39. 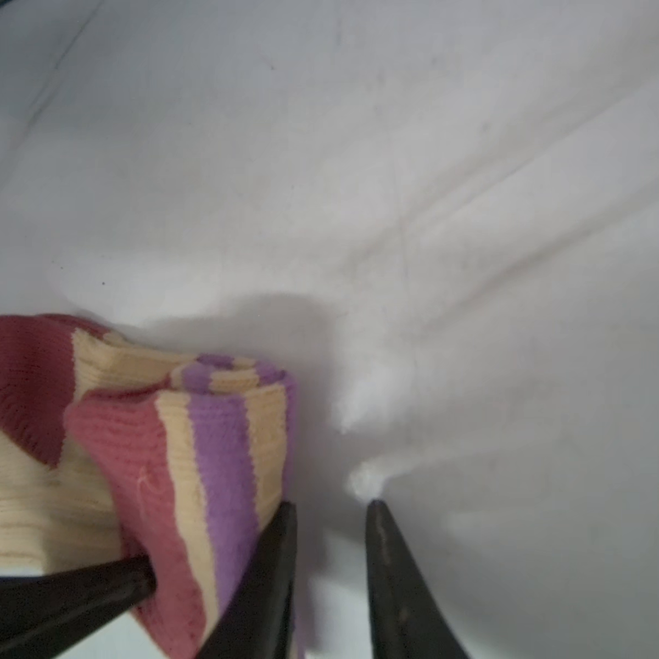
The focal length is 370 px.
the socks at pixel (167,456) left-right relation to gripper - left
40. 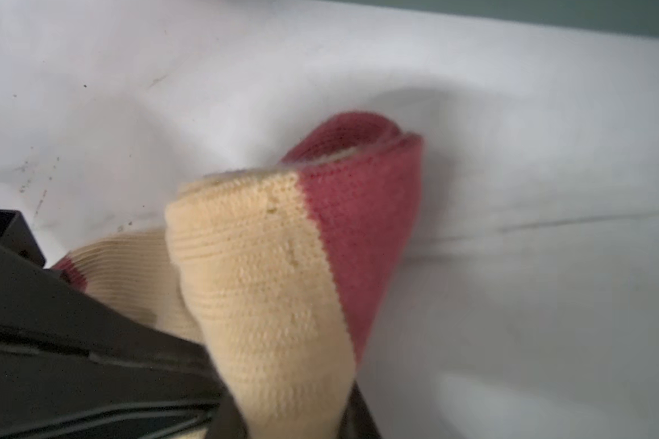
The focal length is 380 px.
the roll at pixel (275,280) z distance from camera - 0.074 m
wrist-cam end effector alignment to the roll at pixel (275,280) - left by 0.002 m, up by 0.038 m
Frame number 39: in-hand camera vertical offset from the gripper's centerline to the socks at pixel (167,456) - up by 0.025 m
